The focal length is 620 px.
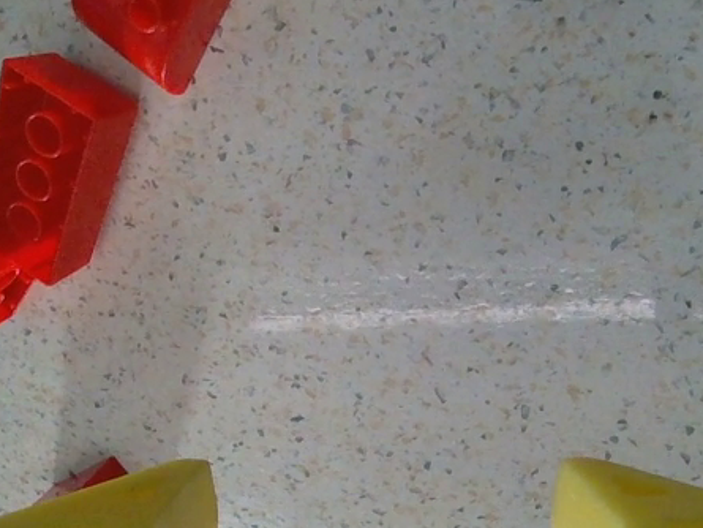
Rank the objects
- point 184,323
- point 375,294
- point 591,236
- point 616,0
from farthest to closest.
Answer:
point 184,323, point 375,294, point 591,236, point 616,0

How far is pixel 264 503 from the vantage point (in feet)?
0.805

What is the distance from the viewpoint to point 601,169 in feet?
0.507

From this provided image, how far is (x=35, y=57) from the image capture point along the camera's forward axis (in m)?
0.177

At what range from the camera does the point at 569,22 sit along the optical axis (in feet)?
0.471

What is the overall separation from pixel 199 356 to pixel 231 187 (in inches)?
2.68

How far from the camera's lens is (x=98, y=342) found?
238 millimetres

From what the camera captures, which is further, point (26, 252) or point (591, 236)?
point (26, 252)

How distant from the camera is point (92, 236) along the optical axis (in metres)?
0.205

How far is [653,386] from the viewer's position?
0.569 feet

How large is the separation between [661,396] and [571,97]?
9.0cm

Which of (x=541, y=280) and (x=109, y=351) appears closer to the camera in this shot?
(x=541, y=280)

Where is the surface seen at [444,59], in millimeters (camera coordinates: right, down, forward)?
(24, -52, 156)

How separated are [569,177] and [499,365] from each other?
0.203ft

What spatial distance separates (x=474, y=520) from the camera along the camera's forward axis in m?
0.215

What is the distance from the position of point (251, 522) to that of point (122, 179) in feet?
0.477

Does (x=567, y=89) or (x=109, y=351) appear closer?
(x=567, y=89)

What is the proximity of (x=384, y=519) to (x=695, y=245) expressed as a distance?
14.5 cm

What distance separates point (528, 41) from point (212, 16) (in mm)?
82

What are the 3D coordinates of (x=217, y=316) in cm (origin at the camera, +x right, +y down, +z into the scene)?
(-4.6, 1.8, 21.4)

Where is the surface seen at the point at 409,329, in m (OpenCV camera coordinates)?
(0.018, 0.020, 0.192)

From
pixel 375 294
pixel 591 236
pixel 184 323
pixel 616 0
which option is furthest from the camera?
pixel 184 323

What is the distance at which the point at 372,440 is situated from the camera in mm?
215
